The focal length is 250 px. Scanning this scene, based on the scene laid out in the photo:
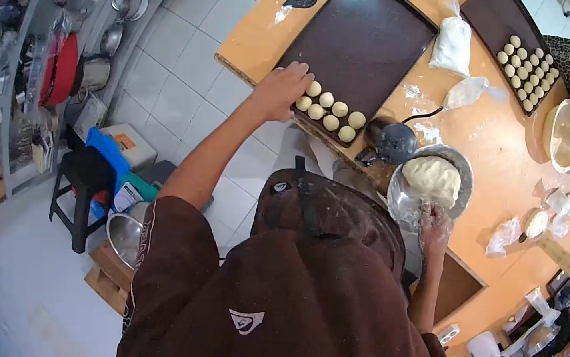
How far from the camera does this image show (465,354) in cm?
79.1

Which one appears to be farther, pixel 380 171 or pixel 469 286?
pixel 469 286

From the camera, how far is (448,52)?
407mm

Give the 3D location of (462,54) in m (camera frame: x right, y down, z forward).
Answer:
(0.387, -0.291, 0.398)

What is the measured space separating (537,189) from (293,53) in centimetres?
86.0

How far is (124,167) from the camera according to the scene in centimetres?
108.7

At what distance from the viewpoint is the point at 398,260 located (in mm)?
427

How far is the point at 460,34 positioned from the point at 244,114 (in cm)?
49.8

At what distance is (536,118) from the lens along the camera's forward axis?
429mm

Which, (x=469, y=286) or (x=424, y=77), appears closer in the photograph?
(x=424, y=77)

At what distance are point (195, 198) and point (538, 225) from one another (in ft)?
3.327

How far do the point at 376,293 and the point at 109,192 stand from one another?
1394 millimetres

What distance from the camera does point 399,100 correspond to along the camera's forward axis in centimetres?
49.4

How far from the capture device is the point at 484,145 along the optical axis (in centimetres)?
48.8

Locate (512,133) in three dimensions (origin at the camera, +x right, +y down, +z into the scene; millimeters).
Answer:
(623, -132, 458)

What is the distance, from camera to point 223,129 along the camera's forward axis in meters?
0.396

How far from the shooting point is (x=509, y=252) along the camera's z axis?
1.920 feet

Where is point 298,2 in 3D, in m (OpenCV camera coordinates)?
(0.012, -0.422, 0.485)

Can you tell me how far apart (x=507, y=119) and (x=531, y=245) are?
21.33 inches

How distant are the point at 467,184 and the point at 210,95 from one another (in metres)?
1.260

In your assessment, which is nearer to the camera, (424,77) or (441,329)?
(424,77)
